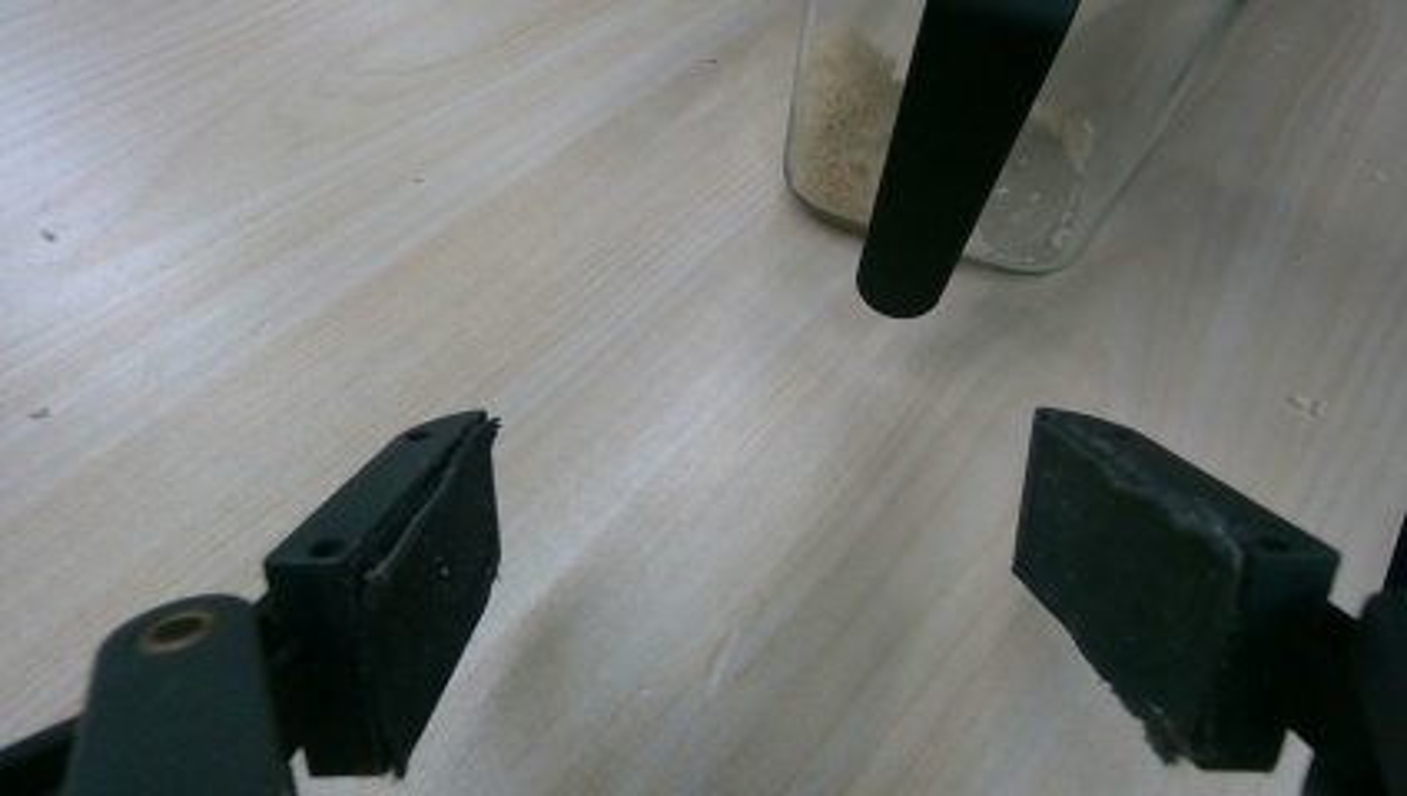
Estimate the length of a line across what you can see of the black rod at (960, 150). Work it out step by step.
Actual size ≈ 1.7 cm
Endpoints: (897, 120), (999, 168)
Size in pixels = √((999 - 897)² + (168 - 120)²) = 113 px
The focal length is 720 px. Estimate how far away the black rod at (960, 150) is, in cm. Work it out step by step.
Depth = focal length × actual size / size in pixels = 720 × 1.7 / 113 = 10.8 cm
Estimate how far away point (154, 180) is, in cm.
17.4
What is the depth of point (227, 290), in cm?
15.5
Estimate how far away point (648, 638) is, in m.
0.117
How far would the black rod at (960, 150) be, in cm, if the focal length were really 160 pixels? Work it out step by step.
Depth = focal length × actual size / size in pixels = 160 × 1.7 / 113 = 2.4 cm
